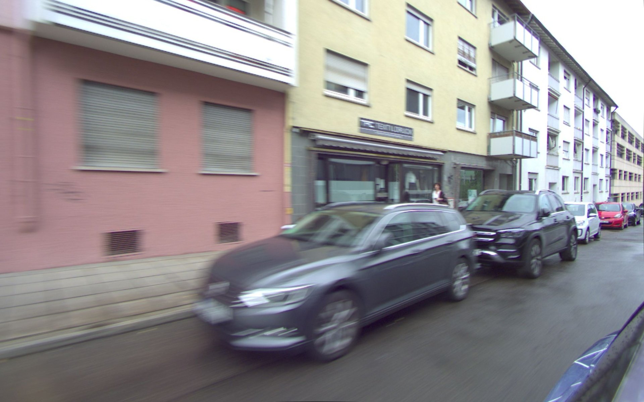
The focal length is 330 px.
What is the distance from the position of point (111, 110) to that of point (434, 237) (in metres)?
6.08

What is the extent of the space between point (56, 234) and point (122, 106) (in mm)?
2479

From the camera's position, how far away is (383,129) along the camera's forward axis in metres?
11.3

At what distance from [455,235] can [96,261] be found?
6165 millimetres

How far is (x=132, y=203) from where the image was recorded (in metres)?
6.40

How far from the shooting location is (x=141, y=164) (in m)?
6.59

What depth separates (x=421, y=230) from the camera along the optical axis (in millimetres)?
4394

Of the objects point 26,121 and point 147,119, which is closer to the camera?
point 26,121

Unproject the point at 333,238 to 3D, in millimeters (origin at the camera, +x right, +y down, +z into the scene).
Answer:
(262, 651, 5424)

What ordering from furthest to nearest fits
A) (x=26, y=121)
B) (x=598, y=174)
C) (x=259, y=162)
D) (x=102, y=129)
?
(x=598, y=174) > (x=259, y=162) > (x=102, y=129) > (x=26, y=121)

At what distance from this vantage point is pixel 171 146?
6865 millimetres

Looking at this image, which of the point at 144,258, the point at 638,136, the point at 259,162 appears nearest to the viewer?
the point at 144,258

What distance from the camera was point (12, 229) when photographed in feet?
17.4

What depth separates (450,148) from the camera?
14.4 m

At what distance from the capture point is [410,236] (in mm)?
4394

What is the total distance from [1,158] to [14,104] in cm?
85

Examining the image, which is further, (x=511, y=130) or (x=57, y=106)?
(x=511, y=130)

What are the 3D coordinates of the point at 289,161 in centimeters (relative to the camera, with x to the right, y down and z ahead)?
(-74, -88, 866)

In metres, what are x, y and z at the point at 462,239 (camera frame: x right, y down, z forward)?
(2.22, 0.63, 5.12)

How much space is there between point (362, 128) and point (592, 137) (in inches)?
1352

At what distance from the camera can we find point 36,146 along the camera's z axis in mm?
5456

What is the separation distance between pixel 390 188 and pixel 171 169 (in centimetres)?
782

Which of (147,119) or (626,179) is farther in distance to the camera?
(626,179)
